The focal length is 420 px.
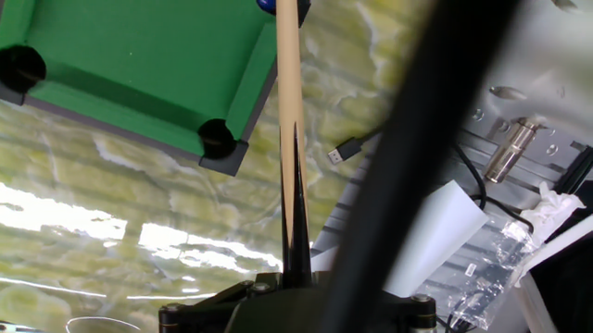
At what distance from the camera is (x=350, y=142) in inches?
19.79

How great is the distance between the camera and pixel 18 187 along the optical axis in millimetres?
466

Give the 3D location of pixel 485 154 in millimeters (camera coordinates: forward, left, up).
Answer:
(555, -244, 24)

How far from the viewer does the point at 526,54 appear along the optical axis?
1.455ft

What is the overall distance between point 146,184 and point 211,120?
138 mm

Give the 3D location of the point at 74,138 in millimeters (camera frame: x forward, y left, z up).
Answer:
(453, 243, 37)

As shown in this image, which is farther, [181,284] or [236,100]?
[181,284]

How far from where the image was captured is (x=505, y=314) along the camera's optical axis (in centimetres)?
87.9

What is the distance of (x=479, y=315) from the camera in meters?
0.697

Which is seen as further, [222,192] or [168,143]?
[222,192]

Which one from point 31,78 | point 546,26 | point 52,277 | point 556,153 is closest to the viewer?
point 31,78

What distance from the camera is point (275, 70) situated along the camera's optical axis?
385 mm

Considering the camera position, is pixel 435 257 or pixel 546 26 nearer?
pixel 546 26

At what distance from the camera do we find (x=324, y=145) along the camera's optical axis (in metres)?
0.512

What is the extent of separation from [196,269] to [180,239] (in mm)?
55

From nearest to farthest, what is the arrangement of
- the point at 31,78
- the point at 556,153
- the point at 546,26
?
the point at 31,78 → the point at 546,26 → the point at 556,153

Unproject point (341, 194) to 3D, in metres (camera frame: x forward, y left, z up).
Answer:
(0.552, -0.054, -0.029)

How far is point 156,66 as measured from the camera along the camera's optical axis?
0.380 meters

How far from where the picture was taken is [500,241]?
0.637 metres

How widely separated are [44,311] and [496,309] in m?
0.675

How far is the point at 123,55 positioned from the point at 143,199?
19.1 centimetres

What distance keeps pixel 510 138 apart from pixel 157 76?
400 millimetres

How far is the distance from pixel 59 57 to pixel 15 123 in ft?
0.405
